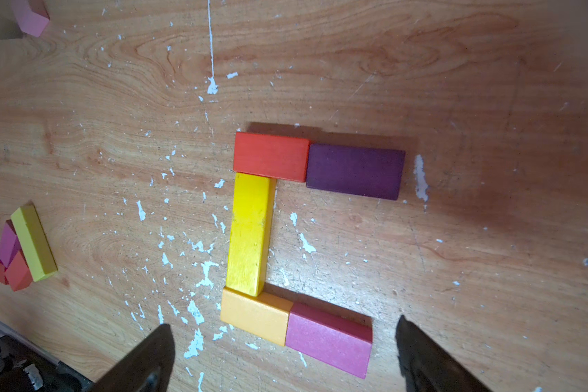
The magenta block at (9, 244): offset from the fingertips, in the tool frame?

left 0.377 metres, down 0.101 metres and forward 0.193 metres

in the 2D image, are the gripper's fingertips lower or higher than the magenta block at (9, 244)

lower

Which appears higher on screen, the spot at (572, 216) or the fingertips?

the spot at (572, 216)

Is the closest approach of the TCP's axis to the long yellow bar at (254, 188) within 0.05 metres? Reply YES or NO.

YES

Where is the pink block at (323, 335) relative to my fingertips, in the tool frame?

right 0.027 metres, down 0.069 metres and forward 0.049 metres

